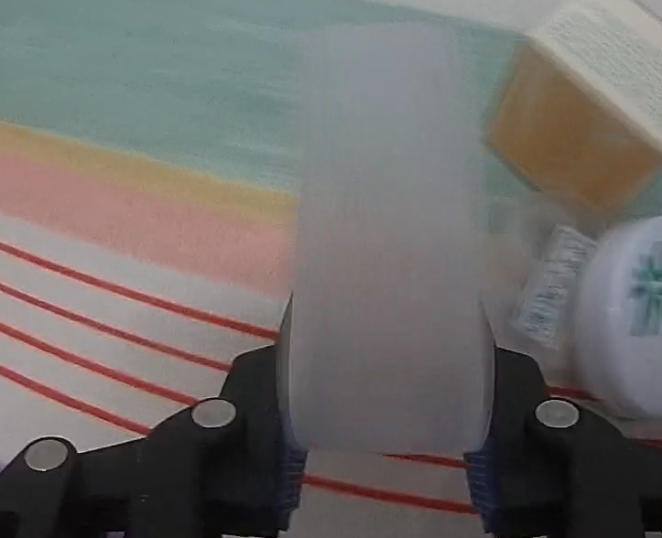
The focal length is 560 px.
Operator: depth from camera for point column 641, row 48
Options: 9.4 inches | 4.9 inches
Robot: 4.9 inches
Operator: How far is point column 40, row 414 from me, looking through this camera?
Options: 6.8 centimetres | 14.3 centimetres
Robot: 14.3 centimetres
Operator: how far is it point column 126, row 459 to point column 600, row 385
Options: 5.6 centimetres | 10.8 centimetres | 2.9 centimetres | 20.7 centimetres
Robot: 10.8 centimetres
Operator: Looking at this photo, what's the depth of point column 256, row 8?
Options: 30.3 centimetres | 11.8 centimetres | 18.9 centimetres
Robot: 18.9 centimetres
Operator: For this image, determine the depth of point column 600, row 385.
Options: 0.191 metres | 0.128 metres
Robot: 0.128 metres
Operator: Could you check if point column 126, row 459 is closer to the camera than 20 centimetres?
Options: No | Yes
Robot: Yes
